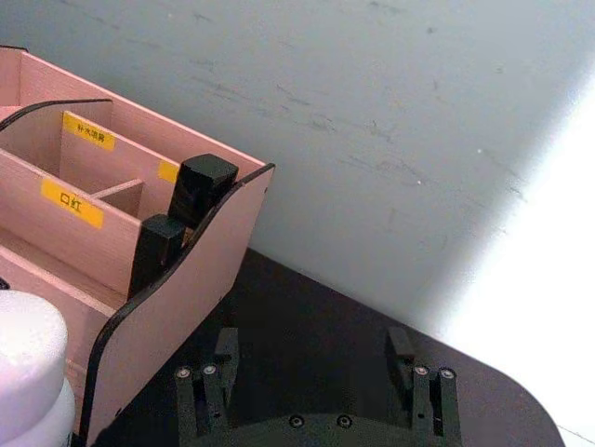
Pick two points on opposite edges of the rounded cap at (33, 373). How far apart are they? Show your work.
Physical size ~ 3.5 cm
Edge pixels: (33, 295), (33, 425)
Size in the image = 425 - 295 = 130 px
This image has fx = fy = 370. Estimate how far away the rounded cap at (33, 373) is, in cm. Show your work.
Distance = focal length * physical size / size in the image = 370 * 3.5 / 130 = 10.0 cm
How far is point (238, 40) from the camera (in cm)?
38.1
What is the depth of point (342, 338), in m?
0.368
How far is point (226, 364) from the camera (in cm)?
14.3
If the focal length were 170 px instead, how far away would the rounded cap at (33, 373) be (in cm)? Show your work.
Distance = focal length * physical size / size in the image = 170 * 3.5 / 130 = 4.6 cm
